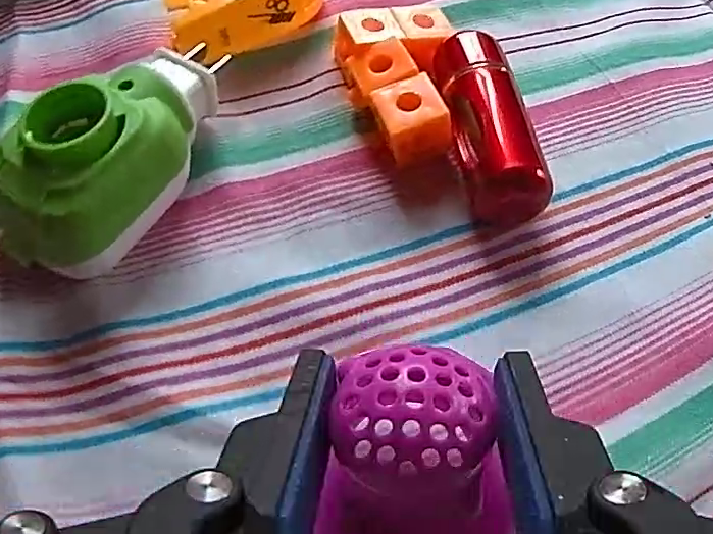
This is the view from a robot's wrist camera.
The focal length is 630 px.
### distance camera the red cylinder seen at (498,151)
It's roughly 18.4 centimeters from the lens.

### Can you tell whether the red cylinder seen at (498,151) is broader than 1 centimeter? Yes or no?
yes

